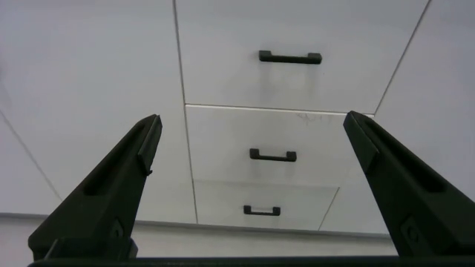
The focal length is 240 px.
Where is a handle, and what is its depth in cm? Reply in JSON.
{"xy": [312, 58], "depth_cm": 37.9}
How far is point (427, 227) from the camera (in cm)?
7.4
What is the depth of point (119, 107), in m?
0.464
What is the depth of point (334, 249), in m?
0.756
